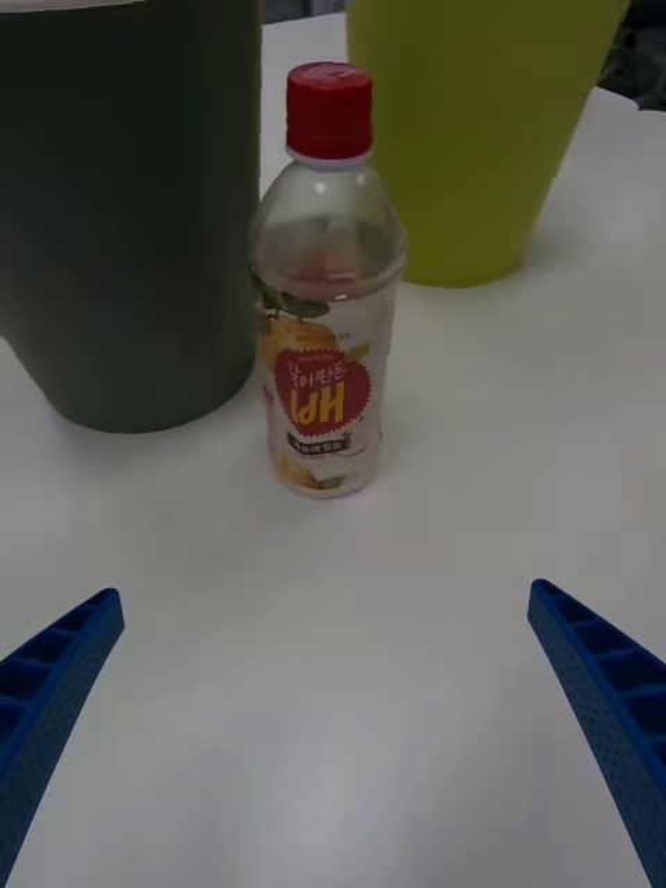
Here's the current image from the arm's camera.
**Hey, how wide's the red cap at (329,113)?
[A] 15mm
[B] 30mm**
B

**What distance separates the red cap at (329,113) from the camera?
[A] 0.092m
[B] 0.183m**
B

